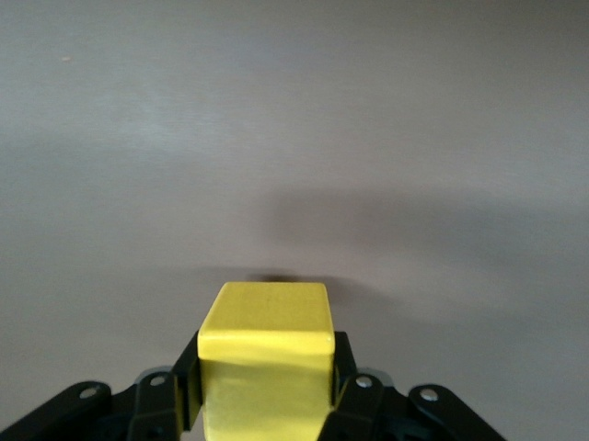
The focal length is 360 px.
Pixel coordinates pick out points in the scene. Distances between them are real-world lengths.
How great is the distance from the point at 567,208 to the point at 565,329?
0.218 feet

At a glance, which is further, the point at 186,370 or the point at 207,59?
the point at 207,59

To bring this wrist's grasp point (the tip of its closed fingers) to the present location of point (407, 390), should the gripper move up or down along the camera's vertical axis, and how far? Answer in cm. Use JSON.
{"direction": "down", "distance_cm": 3.6}

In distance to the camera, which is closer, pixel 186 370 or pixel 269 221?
pixel 186 370

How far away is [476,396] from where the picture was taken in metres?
0.200

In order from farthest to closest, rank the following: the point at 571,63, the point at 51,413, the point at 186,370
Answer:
the point at 571,63
the point at 186,370
the point at 51,413

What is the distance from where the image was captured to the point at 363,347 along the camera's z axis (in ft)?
0.655

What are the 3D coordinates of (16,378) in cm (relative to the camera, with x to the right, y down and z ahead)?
(-17.3, 9.7, 21.8)

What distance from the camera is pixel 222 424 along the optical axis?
13.0 cm

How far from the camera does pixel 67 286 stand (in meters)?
0.206

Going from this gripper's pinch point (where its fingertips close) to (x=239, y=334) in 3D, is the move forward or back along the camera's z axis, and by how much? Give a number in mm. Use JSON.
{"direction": "back", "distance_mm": 39}

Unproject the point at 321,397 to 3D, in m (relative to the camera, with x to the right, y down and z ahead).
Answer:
(0.009, 0.063, 0.127)

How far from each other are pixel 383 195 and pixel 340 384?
0.101 m

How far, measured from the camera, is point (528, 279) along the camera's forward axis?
18.8 centimetres

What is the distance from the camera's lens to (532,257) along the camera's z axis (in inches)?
7.32

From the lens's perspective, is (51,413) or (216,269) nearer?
(51,413)

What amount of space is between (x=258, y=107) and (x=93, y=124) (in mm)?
90

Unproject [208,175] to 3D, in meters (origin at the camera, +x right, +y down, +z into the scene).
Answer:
(-0.047, -0.025, 0.190)

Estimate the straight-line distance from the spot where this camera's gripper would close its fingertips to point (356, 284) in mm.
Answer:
59

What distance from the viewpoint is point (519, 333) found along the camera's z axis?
0.632ft

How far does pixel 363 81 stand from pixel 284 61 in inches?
1.62

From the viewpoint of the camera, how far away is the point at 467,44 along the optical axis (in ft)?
0.564

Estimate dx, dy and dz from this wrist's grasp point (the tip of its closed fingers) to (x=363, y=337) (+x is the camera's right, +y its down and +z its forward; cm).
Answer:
(4.8, 0.5, 3.5)

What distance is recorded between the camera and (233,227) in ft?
0.636

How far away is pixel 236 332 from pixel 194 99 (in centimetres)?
12.3

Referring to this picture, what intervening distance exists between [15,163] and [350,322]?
0.206 meters

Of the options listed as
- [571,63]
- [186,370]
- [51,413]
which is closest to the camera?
[51,413]
